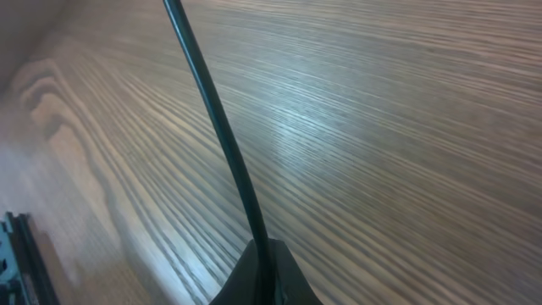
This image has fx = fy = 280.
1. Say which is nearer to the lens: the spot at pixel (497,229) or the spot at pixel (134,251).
the spot at pixel (497,229)
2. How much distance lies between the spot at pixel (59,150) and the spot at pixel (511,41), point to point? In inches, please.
19.2 in
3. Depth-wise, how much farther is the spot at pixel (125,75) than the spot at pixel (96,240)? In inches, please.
3.5 in
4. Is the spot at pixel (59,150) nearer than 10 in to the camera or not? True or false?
false
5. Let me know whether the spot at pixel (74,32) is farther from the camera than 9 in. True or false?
true
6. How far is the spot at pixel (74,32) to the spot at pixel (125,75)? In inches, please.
10.3 in
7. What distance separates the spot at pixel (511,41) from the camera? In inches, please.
6.5 in
